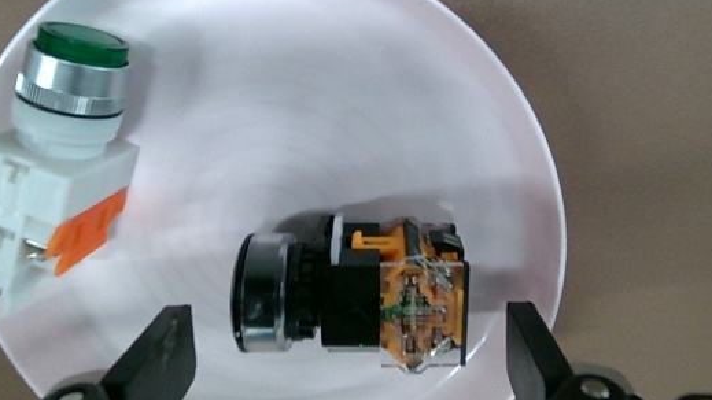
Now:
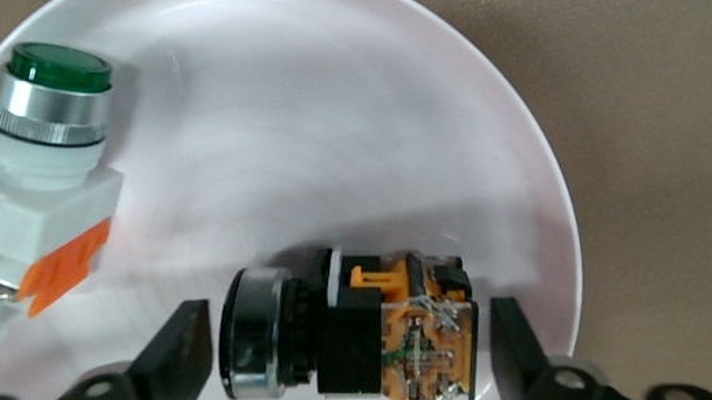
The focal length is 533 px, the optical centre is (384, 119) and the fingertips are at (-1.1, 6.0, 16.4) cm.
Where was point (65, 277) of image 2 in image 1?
[86, 241]
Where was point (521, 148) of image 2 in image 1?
[512, 122]
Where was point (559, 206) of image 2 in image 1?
[546, 178]
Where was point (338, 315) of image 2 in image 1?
[340, 273]
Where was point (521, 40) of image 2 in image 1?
[511, 20]
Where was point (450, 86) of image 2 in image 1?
[445, 64]
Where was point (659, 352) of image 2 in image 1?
[640, 315]
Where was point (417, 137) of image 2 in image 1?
[415, 112]
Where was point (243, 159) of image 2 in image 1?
[251, 133]
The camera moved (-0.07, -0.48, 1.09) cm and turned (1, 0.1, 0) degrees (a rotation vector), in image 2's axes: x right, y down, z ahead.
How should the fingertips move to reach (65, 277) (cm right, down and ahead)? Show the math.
In image 1: (86, 241)
Lens distortion: small
Without the rotation = (86, 241) rotated by (-1, -0.1, 0) degrees = (84, 251)
Disparity in y = 251 - 277 = -26 px
Pixels from centre = 251 - 119 = 132 px
Depth = (focal length * move down - pixels from centre * move ahead) / disparity = (533 * (-0.48) - 132 * 1.09) / (-26) = (-255.84 - 143.88) / (-26) = -399.72 / (-26) = 15.4 cm
Right of the camera = (x - centre x) * depth / focal length = (65 - 384) * 15.4 / 533 = -9.2 cm
Down from the camera = (y - centre y) * depth / focal length = (277 - 119) * 15.4 / 533 = 4.6 cm
Offset = (right, down, depth) - fingertips = (-9.2, 4.6, 15.4) - (-1.1, 6.0, 16.4) = (-8.1, -1.4, -1.0) cm
Would closing now pinch that exact spot? no
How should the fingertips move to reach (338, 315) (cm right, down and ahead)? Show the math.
In image 1: (340, 273)
Lens distortion: small
Without the rotation = (340, 273) rotated by (-1, -0.1, 0) degrees = (339, 283)
Disparity in y = 283 - 315 = -32 px
Pixels from centre = 283 - 119 = 164 px
Depth = (focal length * move down - pixels from centre * move ahead) / disparity = (533 * (-0.48) - 164 * 1.09) / (-32) = (-255.84 - 178.76) / (-32) = -434.6 / (-32) = 13.6 cm
Right of the camera = (x - centre x) * depth / focal length = (338 - 384) * 13.6 / 533 = -1.2 cm
Down from the camera = (y - centre y) * depth / focal length = (315 - 119) * 13.6 / 533 = 5.0 cm
Offset = (right, down, depth) - fingertips = (-1.2, 5.0, 13.6) - (-1.1, 6.0, 16.4) = (-0.1, -1.0, -2.8) cm
Would closing now pinch that exact spot? maybe
